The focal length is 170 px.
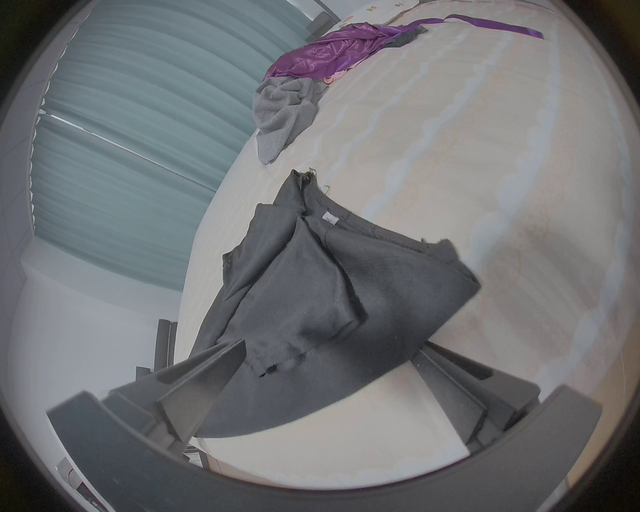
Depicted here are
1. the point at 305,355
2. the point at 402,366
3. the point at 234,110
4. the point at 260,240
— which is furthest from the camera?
the point at 234,110

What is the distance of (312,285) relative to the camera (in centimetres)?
13.3

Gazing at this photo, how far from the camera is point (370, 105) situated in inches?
6.60

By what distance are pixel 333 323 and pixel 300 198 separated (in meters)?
0.14

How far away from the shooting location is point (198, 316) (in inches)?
16.07

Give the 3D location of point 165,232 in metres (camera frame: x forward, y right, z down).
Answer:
(1.470, -1.672, -0.256)

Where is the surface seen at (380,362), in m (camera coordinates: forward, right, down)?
(0.081, 0.033, 0.057)

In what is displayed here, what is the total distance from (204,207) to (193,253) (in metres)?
0.74

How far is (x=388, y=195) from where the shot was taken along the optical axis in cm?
12.0

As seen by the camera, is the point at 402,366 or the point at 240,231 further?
the point at 240,231

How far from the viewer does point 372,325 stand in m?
0.09

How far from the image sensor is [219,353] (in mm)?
68

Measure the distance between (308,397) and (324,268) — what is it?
0.312ft

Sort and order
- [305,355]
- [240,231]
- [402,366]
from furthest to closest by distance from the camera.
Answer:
[240,231] → [305,355] → [402,366]

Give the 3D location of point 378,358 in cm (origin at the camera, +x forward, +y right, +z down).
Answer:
(8.3, 3.2, 5.6)

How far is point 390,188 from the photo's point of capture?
0.392ft

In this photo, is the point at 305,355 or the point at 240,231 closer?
the point at 305,355

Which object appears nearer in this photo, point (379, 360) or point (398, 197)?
point (379, 360)

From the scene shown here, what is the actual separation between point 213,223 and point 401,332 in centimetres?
80.1

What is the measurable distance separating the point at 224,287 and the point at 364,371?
0.26m

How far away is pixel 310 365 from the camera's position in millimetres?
107

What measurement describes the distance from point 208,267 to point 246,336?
15.22 inches

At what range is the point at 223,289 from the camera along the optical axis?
278mm
